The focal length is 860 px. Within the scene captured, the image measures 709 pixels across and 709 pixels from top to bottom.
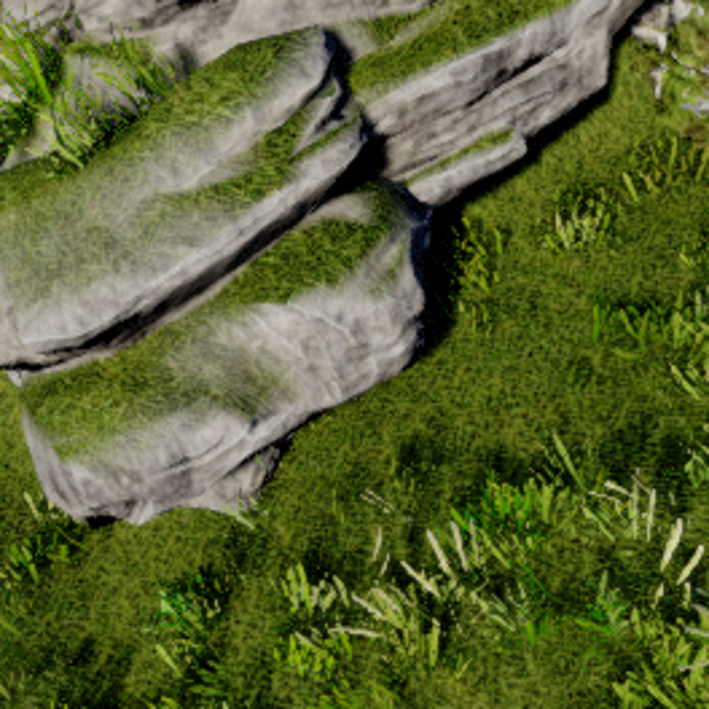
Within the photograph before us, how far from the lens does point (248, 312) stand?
6.04m

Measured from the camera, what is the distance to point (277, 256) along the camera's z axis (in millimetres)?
6256

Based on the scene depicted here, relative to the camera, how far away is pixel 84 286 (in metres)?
5.63

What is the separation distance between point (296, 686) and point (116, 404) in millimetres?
2281

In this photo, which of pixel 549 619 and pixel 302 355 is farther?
pixel 302 355

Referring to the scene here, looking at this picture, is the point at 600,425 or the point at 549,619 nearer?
the point at 549,619

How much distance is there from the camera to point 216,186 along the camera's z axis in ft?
19.2

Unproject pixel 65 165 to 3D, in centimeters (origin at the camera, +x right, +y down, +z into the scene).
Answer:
(-225, -146, 637)

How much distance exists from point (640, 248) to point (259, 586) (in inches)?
169

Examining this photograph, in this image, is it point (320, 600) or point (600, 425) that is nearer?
point (320, 600)

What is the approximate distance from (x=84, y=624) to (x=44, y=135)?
13.2 feet

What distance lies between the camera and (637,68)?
861 cm

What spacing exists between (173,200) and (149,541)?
116 inches

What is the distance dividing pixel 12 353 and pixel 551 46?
4.84m

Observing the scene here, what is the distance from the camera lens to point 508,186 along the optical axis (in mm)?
8468

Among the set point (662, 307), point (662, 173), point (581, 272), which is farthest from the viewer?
point (662, 173)

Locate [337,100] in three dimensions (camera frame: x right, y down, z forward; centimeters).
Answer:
(-18, -194, 669)

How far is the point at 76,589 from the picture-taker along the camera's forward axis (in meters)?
6.85

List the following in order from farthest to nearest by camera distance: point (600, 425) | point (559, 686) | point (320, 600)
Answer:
1. point (600, 425)
2. point (320, 600)
3. point (559, 686)

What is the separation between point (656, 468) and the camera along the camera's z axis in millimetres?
6319

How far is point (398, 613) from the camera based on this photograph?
558 centimetres

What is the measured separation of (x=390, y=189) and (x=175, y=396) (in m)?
2.48

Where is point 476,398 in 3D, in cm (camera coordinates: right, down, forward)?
(91, 36, 713)
